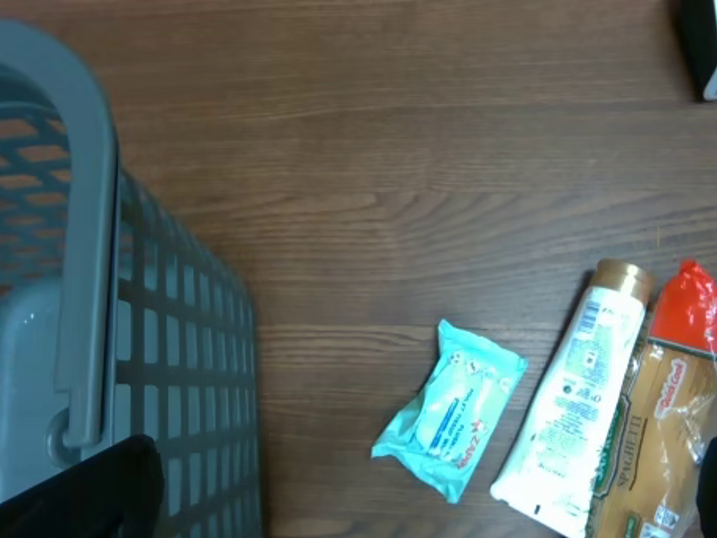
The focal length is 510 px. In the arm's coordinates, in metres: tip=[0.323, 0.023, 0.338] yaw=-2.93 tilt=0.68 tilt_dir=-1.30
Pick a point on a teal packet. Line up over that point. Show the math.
Teal packet: at (436, 434)
Going straight down, the gripper lands at: (437, 417)
Error right in the picture ≈ -0.001 m
Error up in the picture ≈ -0.013 m
Picture right, in the arm's axes = (cos(yaw), sin(yaw)) = (cos(-2.93), sin(-2.93)) = (-0.978, -0.210)
Picture up, in the arm's axes = (-sin(yaw), cos(yaw)) = (0.210, -0.978)
Move = error right * picture right + error up * picture up = -0.001 * (-0.978, -0.210) + (-0.013) * (0.210, -0.978) = (-0.002, 0.013) m
New position = tip + move = (0.323, 0.023) + (-0.002, 0.013) = (0.321, 0.036) m
Length of the move = sqrt((-0.002)^2 + 0.013^2) = 0.013 m
Lined up to begin with (within 0.02 m)? 0.013 < 0.02, so yes
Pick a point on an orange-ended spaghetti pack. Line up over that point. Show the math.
Orange-ended spaghetti pack: at (673, 400)
Going straight down, the gripper lands at: (437, 417)
Error right in the picture ≈ 0.174 m
Error up in the picture ≈ 0.015 m
Picture right, in the arm's axes = (cos(yaw), sin(yaw)) = (cos(-2.93), sin(-2.93)) = (-0.978, -0.210)
Picture up, in the arm's axes = (-sin(yaw), cos(yaw)) = (0.210, -0.978)
Move = error right * picture right + error up * picture up = 0.174 * (-0.978, -0.210) + 0.015 * (0.210, -0.978) = (-0.167, -0.051) m
New position = tip + move = (0.323, 0.023) + (-0.167, -0.051) = (0.156, -0.028) m
Length of the move = sqrt((-0.167)^2 + (-0.051)^2) = 0.175 m
Lined up to begin with (within 0.02 m)? 0.175 >= 0.02, so no
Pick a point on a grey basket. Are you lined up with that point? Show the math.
Grey basket: at (85, 351)
Going straight down, the gripper lands at: (437, 417)
Error right in the picture ≈ -0.115 m
Error up in the picture ≈ 0.027 m
Picture right, in the arm's axes = (cos(yaw), sin(yaw)) = (cos(-2.93), sin(-2.93)) = (-0.978, -0.210)
Picture up, in the arm's axes = (-sin(yaw), cos(yaw)) = (0.210, -0.978)
Move = error right * picture right + error up * picture up = -0.115 * (-0.978, -0.210) + 0.027 * (0.210, -0.978) = (0.118, -0.002) m
New position = tip + move = (0.323, 0.023) + (0.118, -0.002) = (0.441, 0.021) m
Length of the move = sqrt(0.118^2 + (-0.002)^2) = 0.118 m
Lined up (within 0.02 m)? 0.118 >= 0.02, so no
